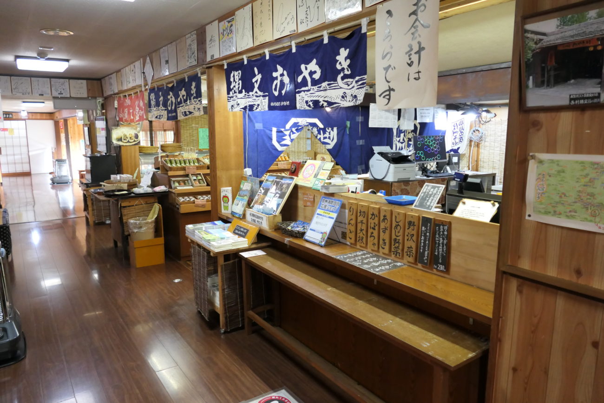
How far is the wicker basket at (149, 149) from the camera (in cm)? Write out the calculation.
Edge pixels: (138, 149), (158, 150)
Physical size ≈ 33.4 cm
Size in the image = sqrt((158 - 138)^2 + (150 - 149)^2) = 20 px
Focal length ≈ 420 px
Distance = focal length * physical size / size in the image = 420 * 33.4 / 20 = 701.4 cm
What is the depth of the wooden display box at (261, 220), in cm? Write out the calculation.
Edge pixels: (245, 214), (281, 221)
Physical size ≈ 27.0 cm
Size in the image = sqrt((281 - 245)^2 + (221 - 214)^2) = 37 px
Distance = focal length * physical size / size in the image = 420 * 27.0 / 37 = 306.5 cm
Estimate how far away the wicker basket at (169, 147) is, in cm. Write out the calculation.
Edge pixels: (160, 148), (182, 147)
Physical size ≈ 36.8 cm
Size in the image = sqrt((182 - 160)^2 + (148 - 147)^2) = 22 px
Distance = focal length * physical size / size in the image = 420 * 36.8 / 22 = 702.5 cm
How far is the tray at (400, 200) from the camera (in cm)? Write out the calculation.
Edge pixels: (384, 199), (416, 199)
Physical size ≈ 17.8 cm
Size in the image = 416 - 384 = 32 px
Distance = focal length * physical size / size in the image = 420 * 17.8 / 32 = 233.6 cm
